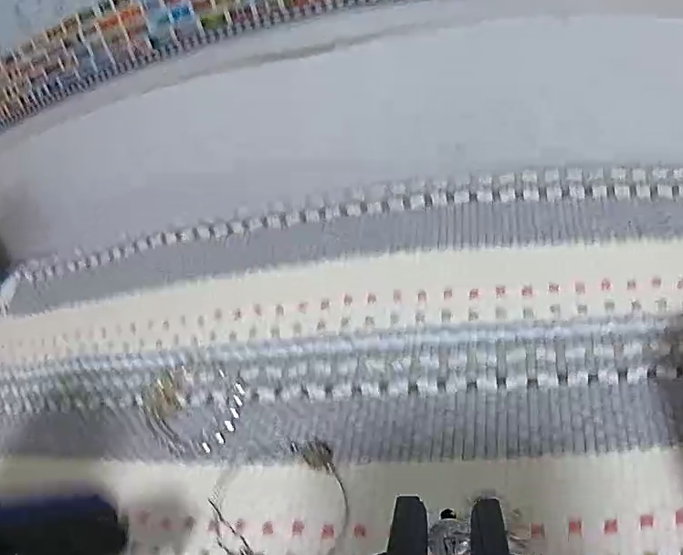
Estimate how far from the lens the spot at pixel (611,170) is. Report lengths in m.
0.296m
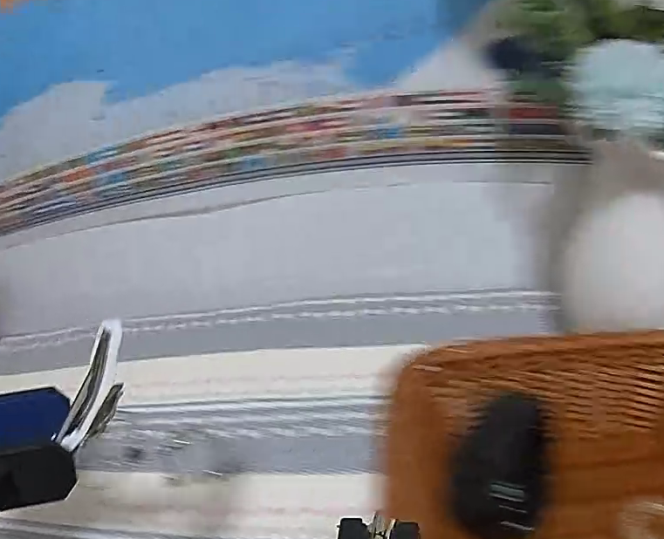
Estimate how far from the lens the spot at pixel (28,498) is. Report lengths in m.
0.122m
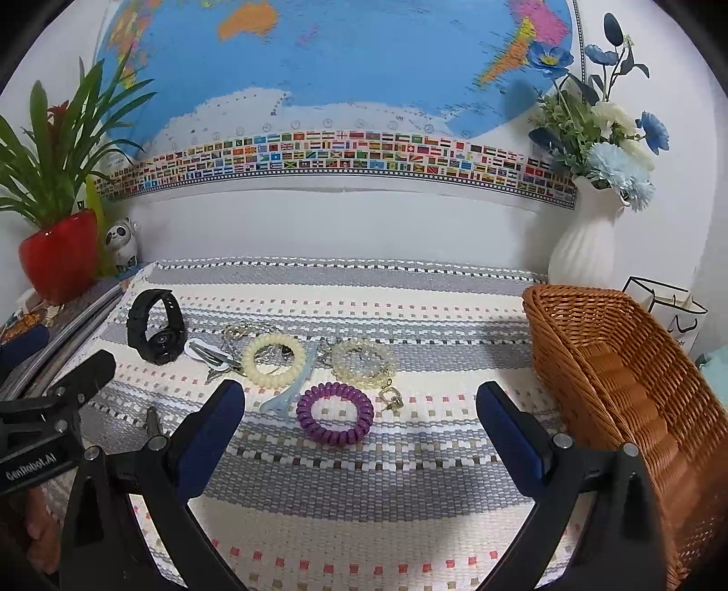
Estimate how far from the lens the spot at pixel (288,479) is. Report lengths in m.
0.141m
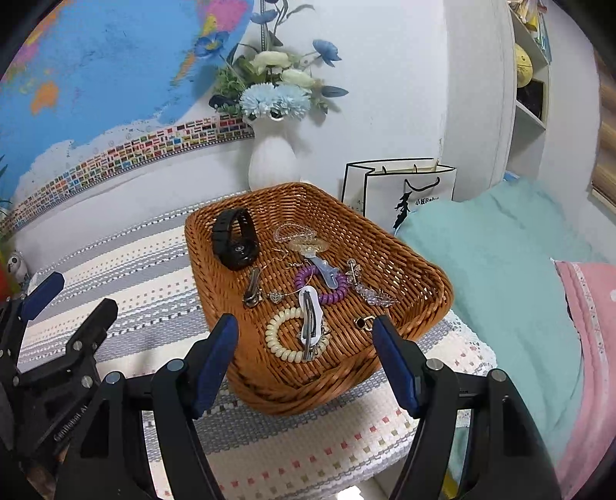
Estimate how far from the lens the spot at pixel (165,335) is. Report lengths in m.
0.216m
